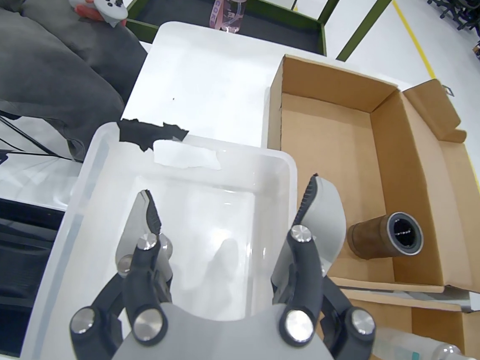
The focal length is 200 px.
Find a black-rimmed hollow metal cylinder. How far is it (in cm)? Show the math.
Pixel: (404, 237)
Edges: (383, 216), (386, 257)
Size in pixels = sqrt((386 - 383)^2 + (257 - 216)^2) = 41 px
Actual size: about 4.9 cm
Depth = focal length * actual size / size in pixels = 200 * 4.9 / 41 = 23.9 cm
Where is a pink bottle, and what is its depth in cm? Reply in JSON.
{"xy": [229, 6], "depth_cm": 62.6}
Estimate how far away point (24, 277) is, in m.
0.453
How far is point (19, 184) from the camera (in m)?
0.448
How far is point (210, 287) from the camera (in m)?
0.242
